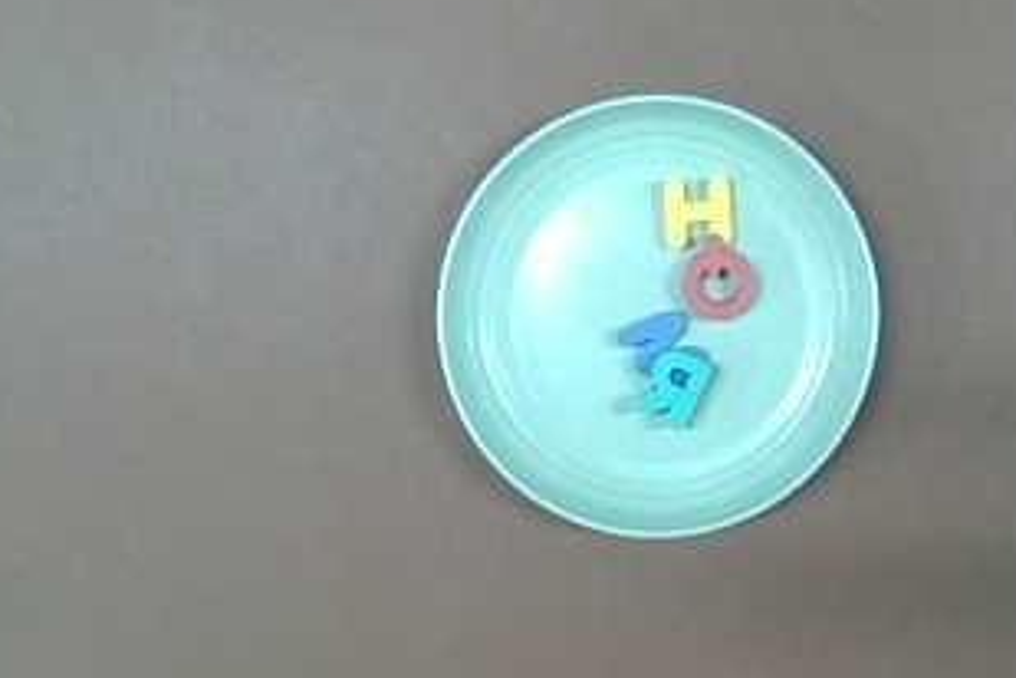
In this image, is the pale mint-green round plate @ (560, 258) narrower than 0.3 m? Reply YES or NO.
YES
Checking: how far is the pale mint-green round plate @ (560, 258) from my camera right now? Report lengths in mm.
593 mm
